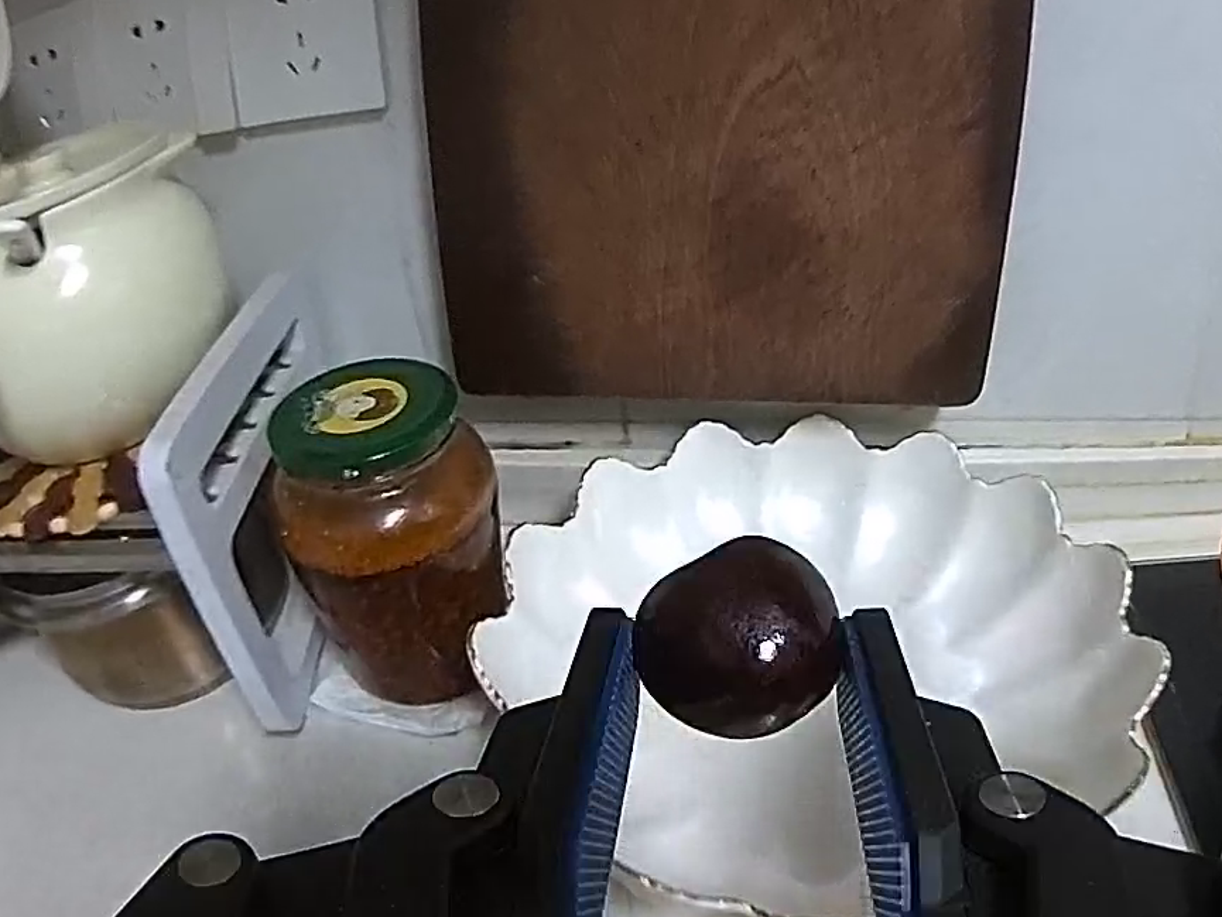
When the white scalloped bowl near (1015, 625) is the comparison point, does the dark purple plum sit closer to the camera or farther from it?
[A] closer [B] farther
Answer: [A]
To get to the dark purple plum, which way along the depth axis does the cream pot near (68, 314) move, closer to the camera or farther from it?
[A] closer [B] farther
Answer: [A]
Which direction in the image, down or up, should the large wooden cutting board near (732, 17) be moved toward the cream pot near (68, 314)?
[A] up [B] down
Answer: [B]
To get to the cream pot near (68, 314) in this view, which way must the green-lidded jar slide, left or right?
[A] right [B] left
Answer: [B]
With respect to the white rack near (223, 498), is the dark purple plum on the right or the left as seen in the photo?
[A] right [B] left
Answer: [A]
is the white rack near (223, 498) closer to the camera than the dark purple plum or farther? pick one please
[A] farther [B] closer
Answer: [A]
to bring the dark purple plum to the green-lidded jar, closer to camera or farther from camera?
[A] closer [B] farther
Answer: [B]
